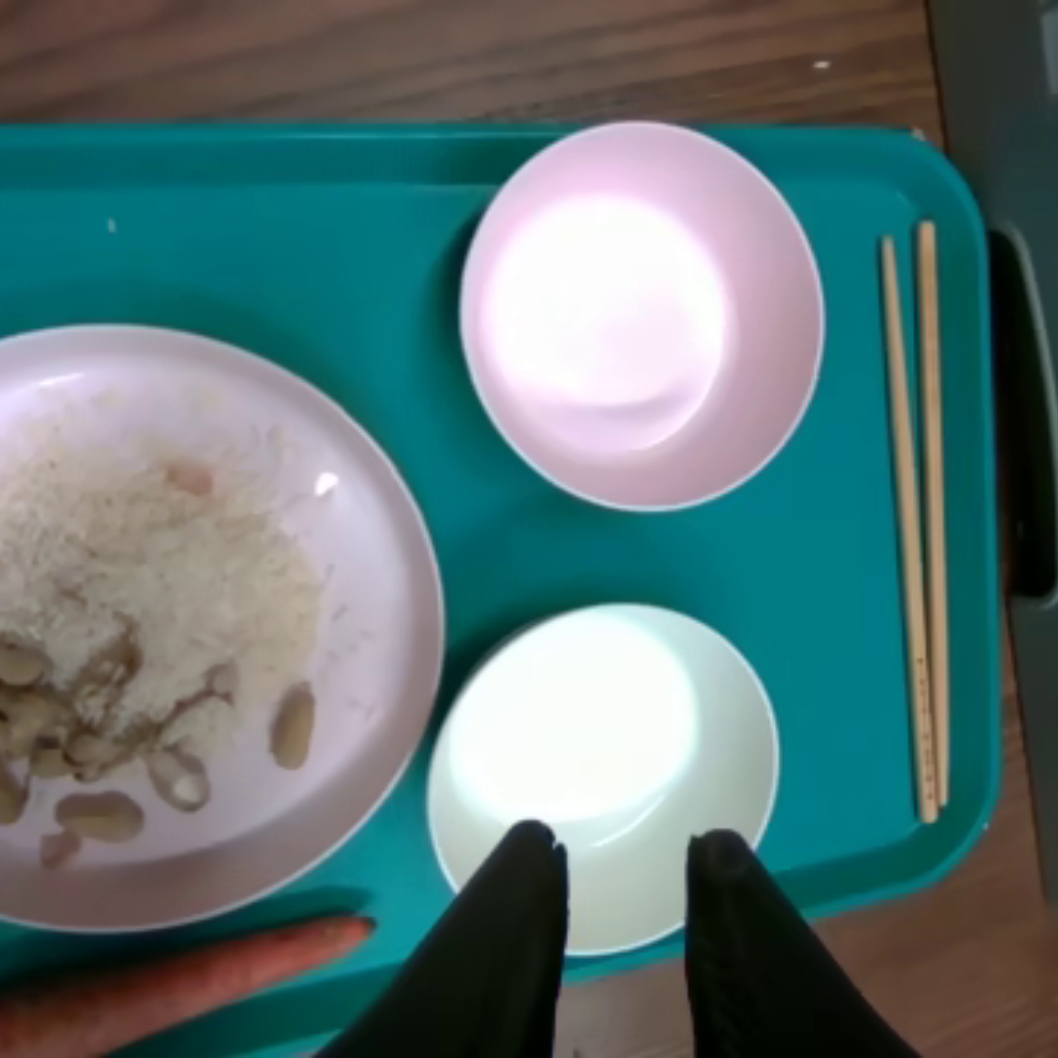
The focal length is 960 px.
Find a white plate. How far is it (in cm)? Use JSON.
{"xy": [210, 856], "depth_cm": 31.2}
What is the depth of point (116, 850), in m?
0.306
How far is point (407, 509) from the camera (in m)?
0.307
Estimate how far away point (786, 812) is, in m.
0.388
